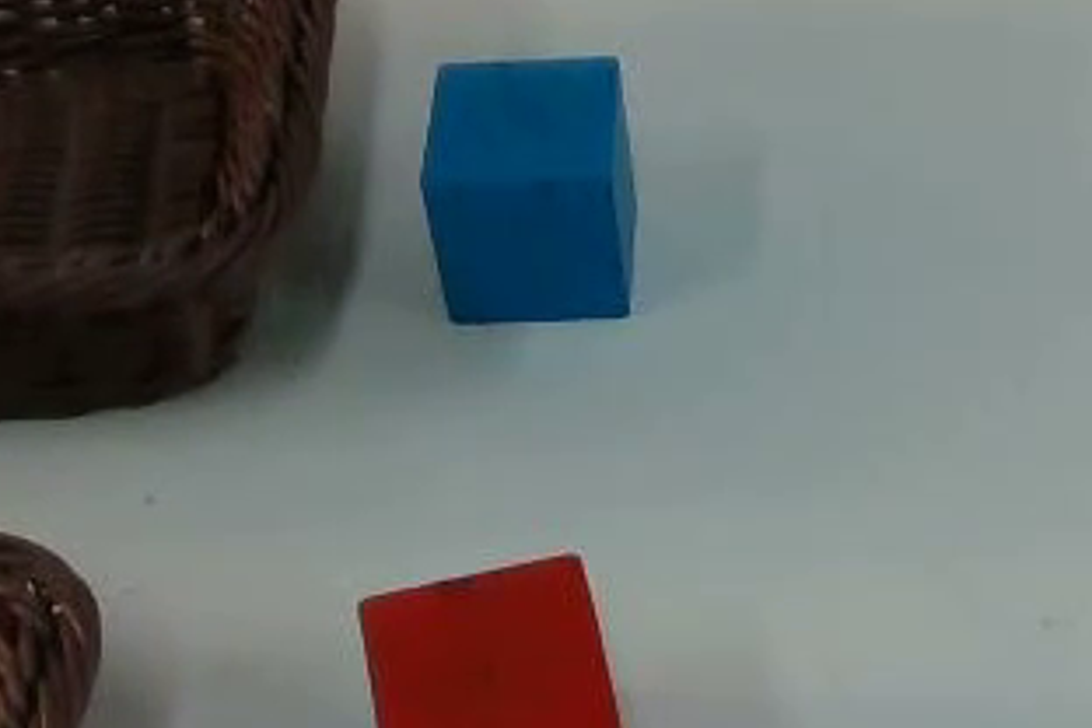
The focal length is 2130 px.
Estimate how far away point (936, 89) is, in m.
0.63
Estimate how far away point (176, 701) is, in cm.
49.6
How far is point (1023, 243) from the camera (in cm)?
58.1
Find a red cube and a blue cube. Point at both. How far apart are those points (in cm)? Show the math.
Red cube: pixel (495, 691), depth: about 43.1 cm
Blue cube: pixel (526, 183), depth: about 53.5 cm
Offset in the image plane: about 12.2 cm
Depth offset = 53.5 - 43.1 = 10.4 cm
Distance = sqrt(offset in the image plane^2 + depth offset^2) = sqrt(12.2^2 + 10.4^2) = 16.0 cm
